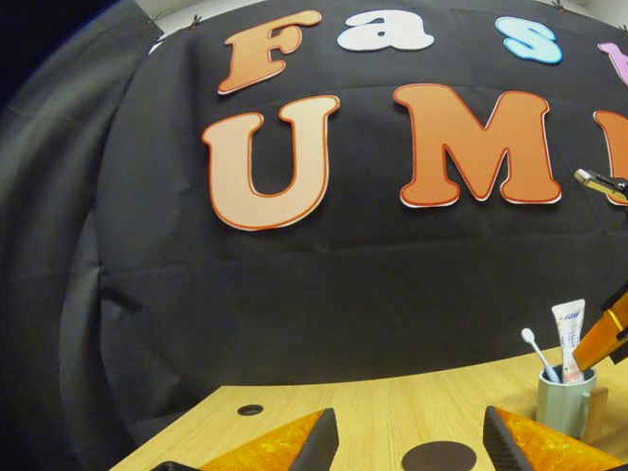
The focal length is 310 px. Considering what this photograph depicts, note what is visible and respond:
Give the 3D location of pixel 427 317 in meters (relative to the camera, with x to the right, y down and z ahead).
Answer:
(0.241, 0.199, 0.601)

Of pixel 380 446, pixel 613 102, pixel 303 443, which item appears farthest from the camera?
pixel 613 102

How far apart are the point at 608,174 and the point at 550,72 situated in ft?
1.224

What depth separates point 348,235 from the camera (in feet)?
2.068

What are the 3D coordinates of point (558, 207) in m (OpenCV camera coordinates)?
(0.558, -0.103, 0.547)

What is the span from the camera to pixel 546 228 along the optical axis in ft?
1.814

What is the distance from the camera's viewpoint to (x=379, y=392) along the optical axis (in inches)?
21.52

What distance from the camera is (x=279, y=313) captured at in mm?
655

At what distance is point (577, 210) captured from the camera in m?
0.534

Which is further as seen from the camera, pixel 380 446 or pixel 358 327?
pixel 358 327

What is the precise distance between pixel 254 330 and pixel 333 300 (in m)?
0.202

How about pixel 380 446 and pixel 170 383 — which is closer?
pixel 380 446

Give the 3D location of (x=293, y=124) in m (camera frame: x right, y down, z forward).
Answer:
(-0.061, -0.284, 0.657)

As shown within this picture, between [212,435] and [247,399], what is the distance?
17.4 centimetres

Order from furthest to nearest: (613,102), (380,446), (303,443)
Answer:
1. (613,102)
2. (380,446)
3. (303,443)

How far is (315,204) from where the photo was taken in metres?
0.635

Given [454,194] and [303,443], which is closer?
[303,443]

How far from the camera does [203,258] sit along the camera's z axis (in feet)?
2.265

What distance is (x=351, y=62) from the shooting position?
64.8 cm

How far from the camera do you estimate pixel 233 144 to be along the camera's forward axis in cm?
68.6

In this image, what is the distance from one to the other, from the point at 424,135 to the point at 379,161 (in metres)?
0.119

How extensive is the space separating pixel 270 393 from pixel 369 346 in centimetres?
27.4

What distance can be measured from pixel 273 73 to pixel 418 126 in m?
0.401
